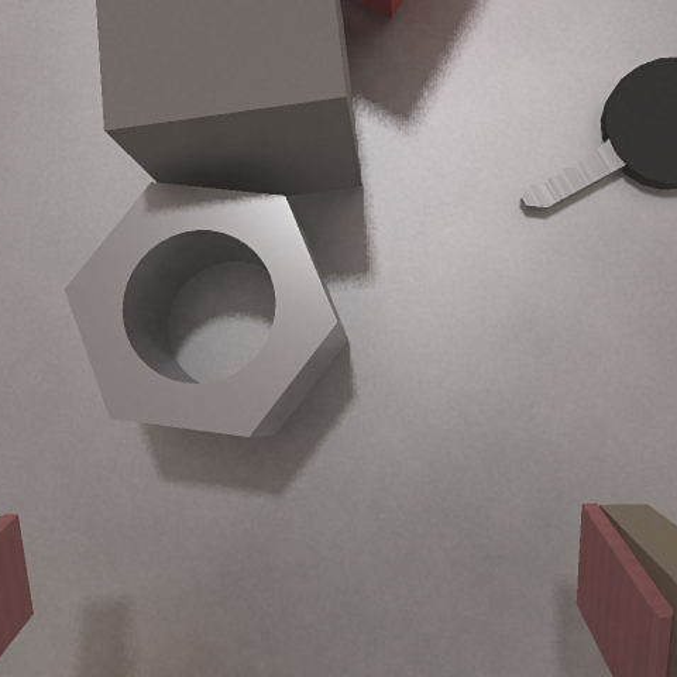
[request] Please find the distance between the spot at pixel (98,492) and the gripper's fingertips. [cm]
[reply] Roughly 5.2 centimeters
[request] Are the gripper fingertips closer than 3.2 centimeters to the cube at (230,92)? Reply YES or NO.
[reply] NO
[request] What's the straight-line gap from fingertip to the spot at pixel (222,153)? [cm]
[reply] Roughly 6.3 centimeters
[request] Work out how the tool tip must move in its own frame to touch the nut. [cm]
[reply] 2.8 centimeters left, then 3.3 centimeters up, then 3.2 centimeters forward
